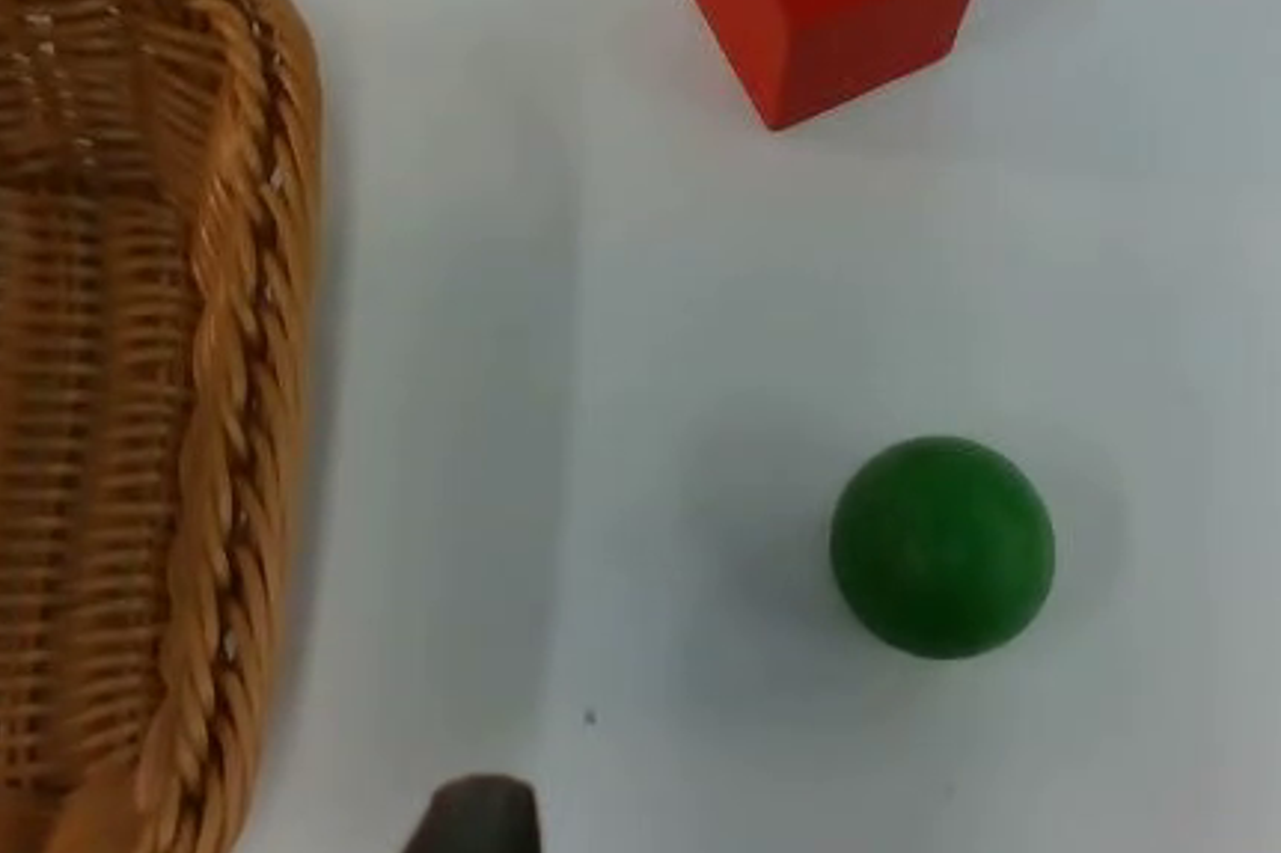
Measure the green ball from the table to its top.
1.6 inches
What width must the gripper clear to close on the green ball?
1.7 inches
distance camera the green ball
13.5 inches
